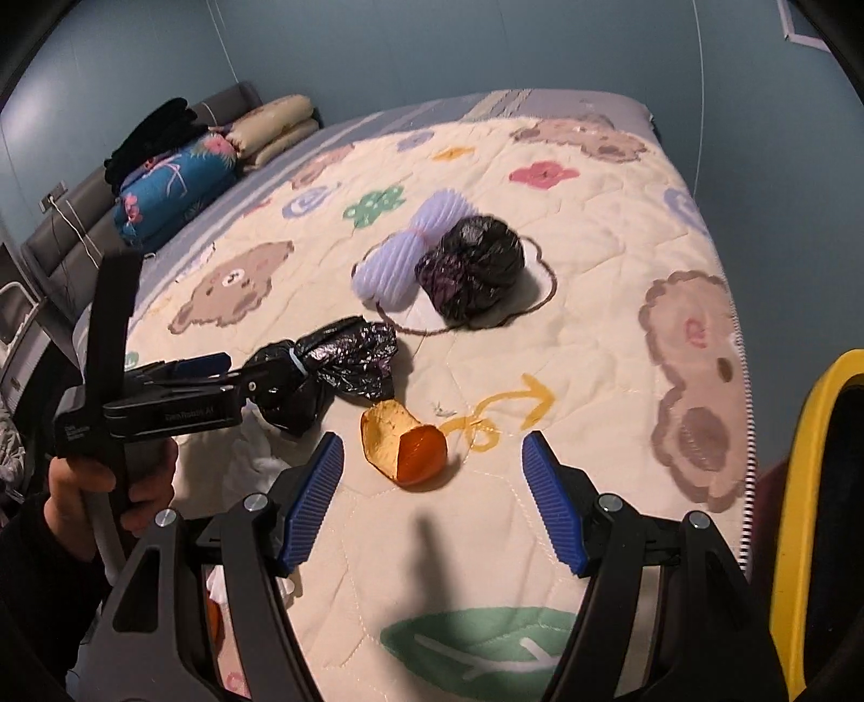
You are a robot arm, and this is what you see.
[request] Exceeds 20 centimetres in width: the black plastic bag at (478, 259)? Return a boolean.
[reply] false
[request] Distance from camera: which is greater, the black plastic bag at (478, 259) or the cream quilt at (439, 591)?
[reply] the black plastic bag
